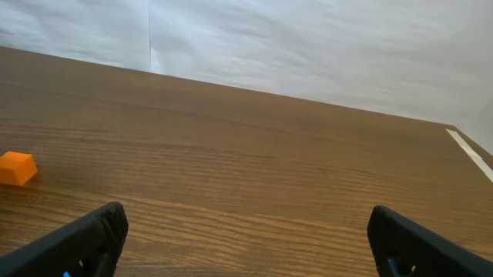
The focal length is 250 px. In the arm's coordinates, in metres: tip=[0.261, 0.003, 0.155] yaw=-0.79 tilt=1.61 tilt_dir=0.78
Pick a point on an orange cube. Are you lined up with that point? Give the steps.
Orange cube: at (16, 167)
Going straight down, the gripper lands: below the image
Error right in the image ~ -0.242 m
Error up in the image ~ 0.133 m
Image right, in the arm's axes = (cos(yaw), sin(yaw)) = (cos(-0.79), sin(-0.79)) = (0.704, -0.710)
Image up, in the arm's axes = (-sin(yaw), cos(yaw)) = (0.710, 0.704)
Move = error right * image right + error up * image up = -0.242 * (0.704, -0.710) + 0.133 * (0.710, 0.704) = (-0.076, 0.265) m
Target = tip + move = (0.261, 0.003) + (-0.076, 0.265) = (0.185, 0.268) m
Distance to move = sqrt((-0.076)**2 + 0.265**2) = 0.276 m
Lined up (within 0.02 m)? 0.276 >= 0.02, so no
